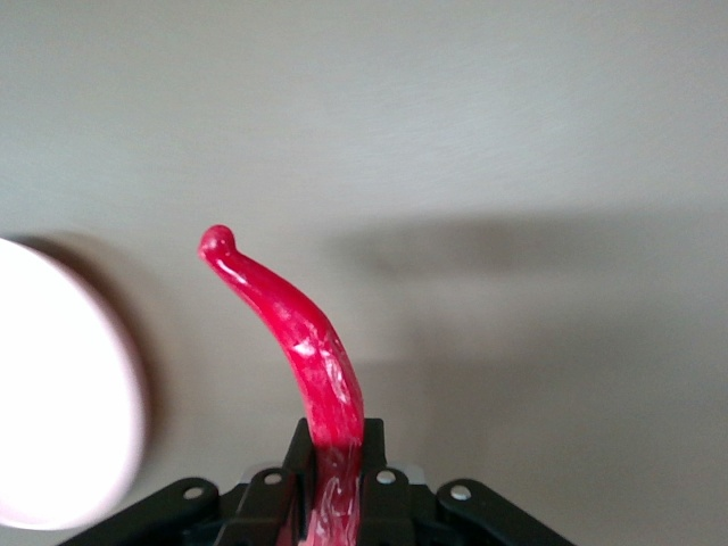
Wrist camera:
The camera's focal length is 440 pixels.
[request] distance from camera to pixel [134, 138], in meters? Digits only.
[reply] 0.247
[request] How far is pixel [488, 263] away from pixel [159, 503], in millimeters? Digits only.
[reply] 169
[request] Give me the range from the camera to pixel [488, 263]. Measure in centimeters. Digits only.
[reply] 21.7
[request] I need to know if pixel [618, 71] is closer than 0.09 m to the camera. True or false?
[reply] False
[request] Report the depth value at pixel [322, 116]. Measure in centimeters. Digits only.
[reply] 22.1
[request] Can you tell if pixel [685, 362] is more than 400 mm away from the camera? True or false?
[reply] False
